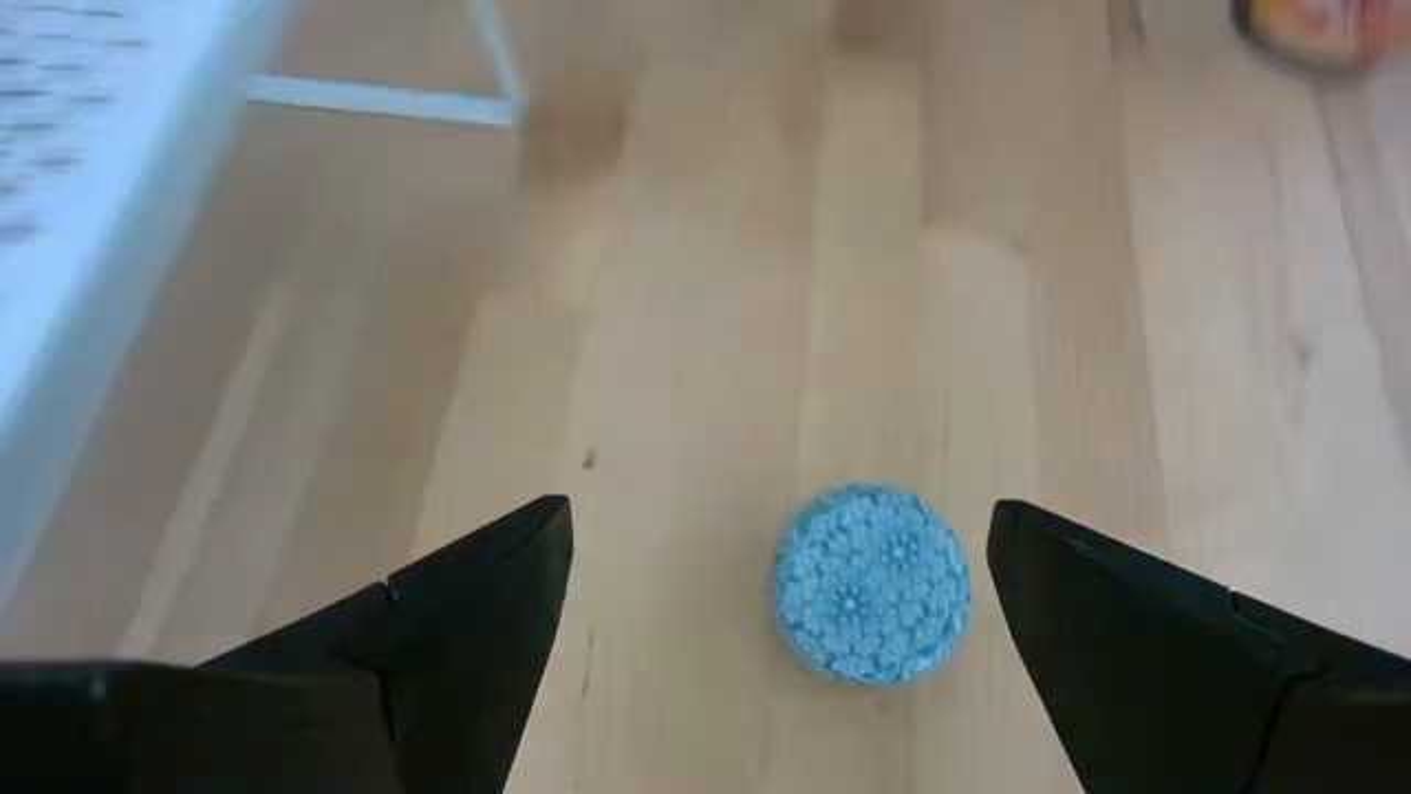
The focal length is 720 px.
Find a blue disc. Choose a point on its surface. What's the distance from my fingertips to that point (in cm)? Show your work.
Where the fingertips would meet: pixel (778, 529), depth ≈ 11.0 cm
Blue disc: pixel (869, 565), depth ≈ 22.8 cm
Forward = object depth - fingertip depth = 22.8 - 11.0 = 11.8 cm
Right of the fingertips ≈ 4.0 cm
Down from the fingertips ≈ 3.3 cm
Straight-line distance = √(forward² + right² + down²) = √(11.8² + 4.0² + 3.3²) = 12.9 cm
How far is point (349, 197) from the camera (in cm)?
32.7
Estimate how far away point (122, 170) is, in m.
0.142
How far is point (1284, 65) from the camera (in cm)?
35.5
